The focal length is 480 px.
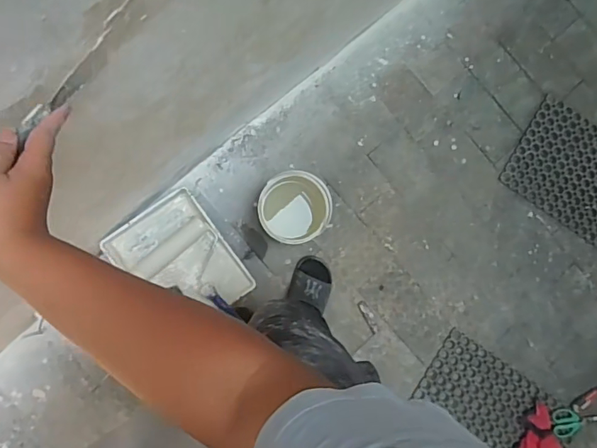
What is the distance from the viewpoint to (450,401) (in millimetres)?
1492

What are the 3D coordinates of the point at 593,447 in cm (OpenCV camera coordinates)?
(95.1, 71.9, 154.2)

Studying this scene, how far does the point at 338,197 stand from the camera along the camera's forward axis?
58.20 inches

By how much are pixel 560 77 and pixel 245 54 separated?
123.1cm

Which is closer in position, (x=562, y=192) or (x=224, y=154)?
(x=224, y=154)

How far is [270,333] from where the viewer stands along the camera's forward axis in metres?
0.782

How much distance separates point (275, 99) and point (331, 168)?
27.1 cm

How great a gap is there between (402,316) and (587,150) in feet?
2.799

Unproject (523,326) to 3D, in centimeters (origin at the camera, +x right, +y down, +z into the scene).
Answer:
(73.2, 33.2, 154.6)

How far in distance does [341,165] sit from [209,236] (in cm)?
45.9

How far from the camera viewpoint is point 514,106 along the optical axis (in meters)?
1.556

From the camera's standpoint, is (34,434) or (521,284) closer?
(521,284)

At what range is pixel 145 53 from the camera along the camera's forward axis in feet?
1.950

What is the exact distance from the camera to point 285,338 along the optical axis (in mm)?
747

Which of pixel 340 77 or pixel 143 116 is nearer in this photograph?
pixel 143 116

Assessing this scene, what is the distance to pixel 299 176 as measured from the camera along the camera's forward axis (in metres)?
1.288

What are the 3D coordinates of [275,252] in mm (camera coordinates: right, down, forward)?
(-68, 83, 1458)

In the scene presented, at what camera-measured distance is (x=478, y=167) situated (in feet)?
5.008

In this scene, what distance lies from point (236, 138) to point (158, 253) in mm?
402

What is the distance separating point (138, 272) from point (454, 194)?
0.982 meters

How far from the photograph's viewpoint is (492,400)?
1.506 meters

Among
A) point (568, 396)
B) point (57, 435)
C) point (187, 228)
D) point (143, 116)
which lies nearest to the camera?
point (143, 116)

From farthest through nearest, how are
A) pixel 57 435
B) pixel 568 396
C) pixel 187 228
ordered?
pixel 57 435, pixel 568 396, pixel 187 228
